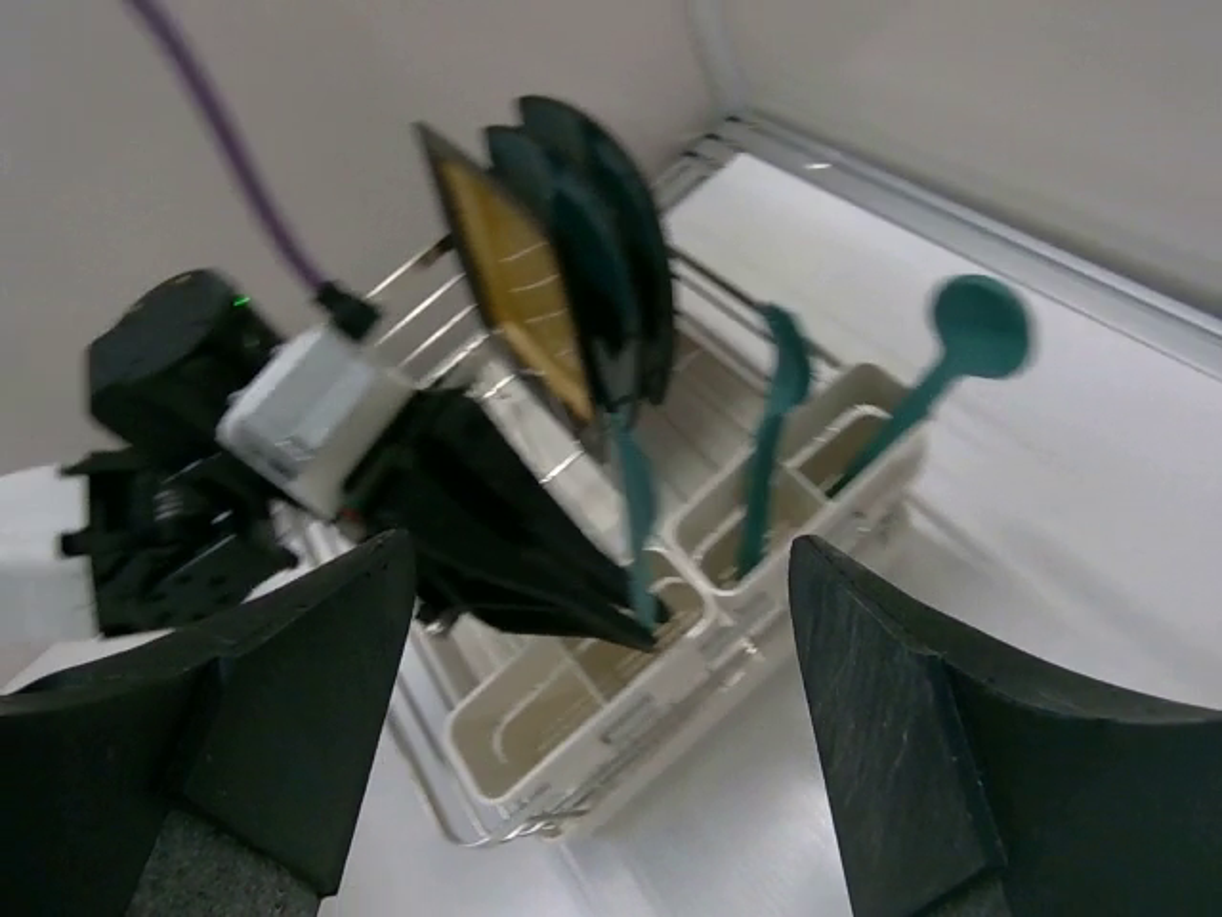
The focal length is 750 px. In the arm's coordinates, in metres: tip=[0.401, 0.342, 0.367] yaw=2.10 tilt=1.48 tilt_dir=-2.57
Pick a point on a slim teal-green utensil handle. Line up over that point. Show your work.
Slim teal-green utensil handle: at (642, 606)
Where the gripper would land: (832, 814)
Gap right in the picture: about -0.040 m
Gap up in the picture: about 0.048 m
Picture right, in the arm's axes = (cos(yaw), sin(yaw)) = (cos(2.10), sin(2.10)) = (-0.505, 0.863)
Picture up, in the arm's axes = (-sin(yaw), cos(yaw)) = (-0.863, -0.505)
Move = gap right * picture right + gap up * picture up = -0.040 * (-0.505, 0.863) + 0.048 * (-0.863, -0.505) = (-0.021, -0.059) m
Goal = tip + move = (0.401, 0.342) + (-0.021, -0.059) = (0.380, 0.283) m
Distance to move = sqrt((-0.021)^2 + (-0.059)^2) = 0.063 m
Lined up already (within 0.02 m)? 0.063 >= 0.02, so no
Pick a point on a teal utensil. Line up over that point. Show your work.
Teal utensil: at (982, 323)
Where the gripper would land: (832, 814)
Gap right in the picture: about 0.104 m
Gap up in the picture: about 0.133 m
Picture right, in the arm's axes = (cos(yaw), sin(yaw)) = (cos(2.10), sin(2.10)) = (-0.505, 0.863)
Picture up, in the arm's axes = (-sin(yaw), cos(yaw)) = (-0.863, -0.505)
Move = gap right * picture right + gap up * picture up = 0.104 * (-0.505, 0.863) + 0.133 * (-0.863, -0.505) = (-0.167, 0.023) m
Goal = tip + move = (0.401, 0.342) + (-0.167, 0.023) = (0.234, 0.365) m
Distance to move = sqrt((-0.167)^2 + 0.023^2) = 0.169 m
Lined up already (within 0.02 m)? 0.169 >= 0.02, so no
